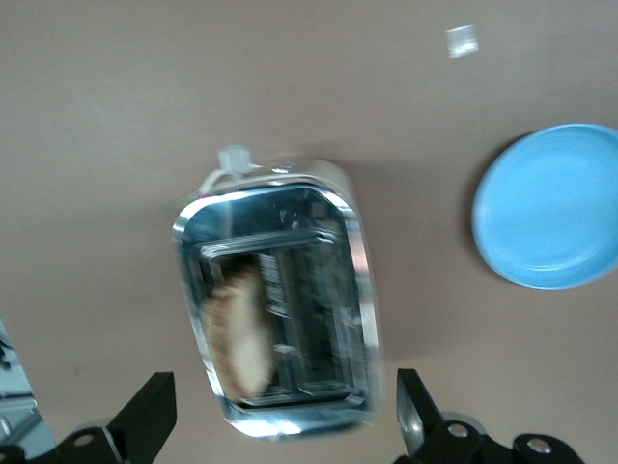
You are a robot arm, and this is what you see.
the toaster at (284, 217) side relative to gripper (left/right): left
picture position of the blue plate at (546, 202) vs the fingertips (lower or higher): higher
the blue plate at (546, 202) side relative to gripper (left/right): right
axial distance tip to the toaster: 0.133m
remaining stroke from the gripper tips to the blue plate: 0.294m
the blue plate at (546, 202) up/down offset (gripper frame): up by 0.078m
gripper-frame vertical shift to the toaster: up by 0.065m
